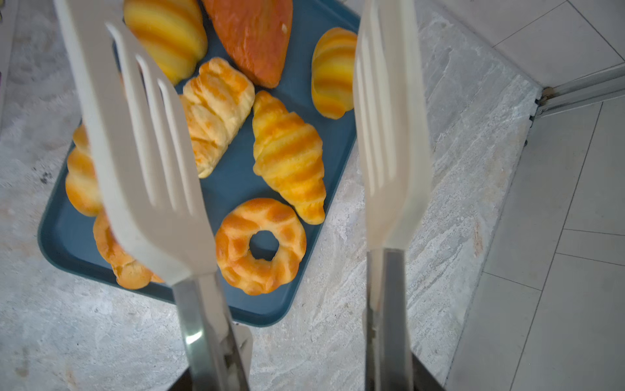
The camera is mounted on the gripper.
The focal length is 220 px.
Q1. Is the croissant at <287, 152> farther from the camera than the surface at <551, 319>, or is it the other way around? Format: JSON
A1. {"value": "surface at <551, 319>"}

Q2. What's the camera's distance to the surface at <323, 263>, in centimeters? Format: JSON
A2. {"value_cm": 30.3}

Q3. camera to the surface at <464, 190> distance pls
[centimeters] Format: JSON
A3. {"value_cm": 35.0}

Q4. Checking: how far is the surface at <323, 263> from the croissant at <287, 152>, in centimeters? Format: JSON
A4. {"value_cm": 15.3}

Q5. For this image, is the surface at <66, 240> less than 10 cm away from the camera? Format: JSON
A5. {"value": false}

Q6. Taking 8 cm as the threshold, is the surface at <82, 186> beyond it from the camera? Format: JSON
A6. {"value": true}

